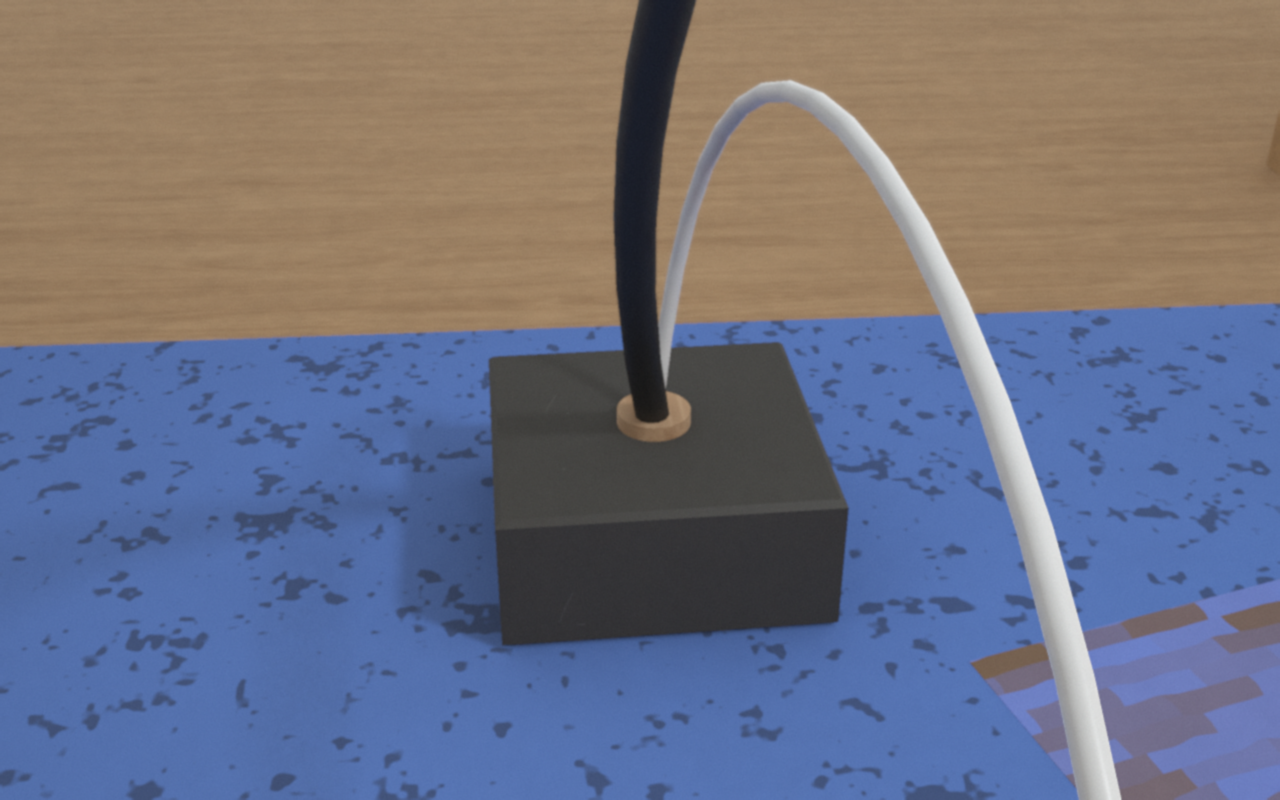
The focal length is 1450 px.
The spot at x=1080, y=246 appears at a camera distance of 2850 mm.
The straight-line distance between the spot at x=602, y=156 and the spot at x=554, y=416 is 2842 mm.
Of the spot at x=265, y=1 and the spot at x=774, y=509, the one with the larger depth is the spot at x=265, y=1.
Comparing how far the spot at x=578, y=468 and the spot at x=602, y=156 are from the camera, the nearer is the spot at x=578, y=468.
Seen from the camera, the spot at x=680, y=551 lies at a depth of 435 mm.
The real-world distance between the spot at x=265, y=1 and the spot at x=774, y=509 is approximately 4269 mm.
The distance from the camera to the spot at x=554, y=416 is 475 mm.
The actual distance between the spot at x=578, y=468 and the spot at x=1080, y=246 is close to 2580 mm.
